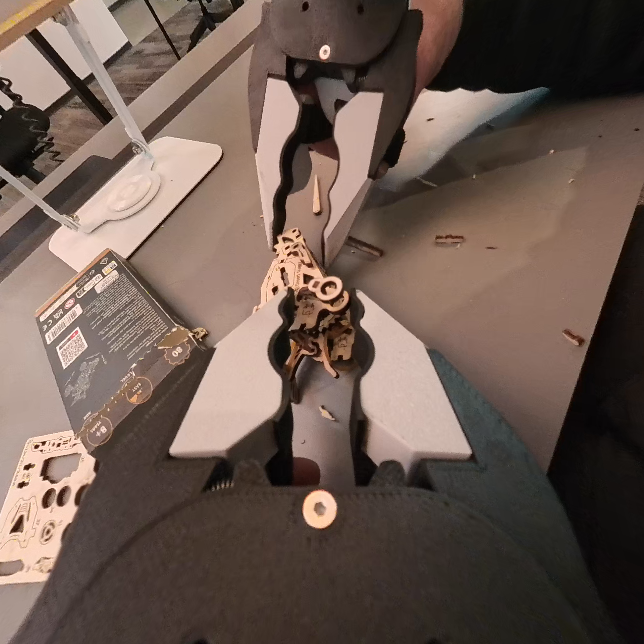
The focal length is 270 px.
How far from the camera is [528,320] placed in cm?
16.1

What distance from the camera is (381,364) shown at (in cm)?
8.7

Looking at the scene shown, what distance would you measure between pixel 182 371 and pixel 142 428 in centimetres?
12.6

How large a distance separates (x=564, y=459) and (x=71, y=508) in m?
0.30

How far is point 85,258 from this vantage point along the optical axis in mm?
316

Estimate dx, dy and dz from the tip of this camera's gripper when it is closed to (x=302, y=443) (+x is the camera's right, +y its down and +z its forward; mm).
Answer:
(-12, 90, 13)

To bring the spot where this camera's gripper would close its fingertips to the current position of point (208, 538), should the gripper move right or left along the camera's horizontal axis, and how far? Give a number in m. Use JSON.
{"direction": "left", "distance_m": 0.019}

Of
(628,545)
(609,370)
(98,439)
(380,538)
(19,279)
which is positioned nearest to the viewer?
(380,538)

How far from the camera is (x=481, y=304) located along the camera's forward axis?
17.3cm

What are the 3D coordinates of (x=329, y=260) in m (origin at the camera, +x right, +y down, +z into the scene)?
(0.005, -0.043, 0.191)

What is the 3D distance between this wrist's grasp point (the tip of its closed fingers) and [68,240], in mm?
387

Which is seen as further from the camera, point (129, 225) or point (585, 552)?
point (129, 225)

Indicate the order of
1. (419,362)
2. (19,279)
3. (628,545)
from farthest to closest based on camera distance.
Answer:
(19,279)
(628,545)
(419,362)

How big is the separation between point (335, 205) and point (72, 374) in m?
0.23

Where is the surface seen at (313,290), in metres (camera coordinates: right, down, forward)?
(-0.004, -0.015, 0.133)

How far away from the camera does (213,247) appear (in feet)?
0.88

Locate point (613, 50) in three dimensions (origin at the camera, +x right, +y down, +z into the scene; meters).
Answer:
(0.202, -0.188, 0.187)

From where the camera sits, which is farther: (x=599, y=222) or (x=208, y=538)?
(x=599, y=222)

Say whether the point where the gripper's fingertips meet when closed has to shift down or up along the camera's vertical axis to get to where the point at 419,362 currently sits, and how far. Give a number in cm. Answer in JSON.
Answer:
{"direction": "down", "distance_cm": 2.9}

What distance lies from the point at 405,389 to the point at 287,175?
0.17 metres

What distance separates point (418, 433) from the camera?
0.217 feet

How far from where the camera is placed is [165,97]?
490 millimetres

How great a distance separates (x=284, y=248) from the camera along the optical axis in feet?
0.60

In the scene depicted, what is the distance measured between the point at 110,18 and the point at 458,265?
17.512ft

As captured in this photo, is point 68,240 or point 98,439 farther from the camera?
point 68,240

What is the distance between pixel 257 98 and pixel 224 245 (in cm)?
13.0

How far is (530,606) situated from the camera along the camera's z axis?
0.04m
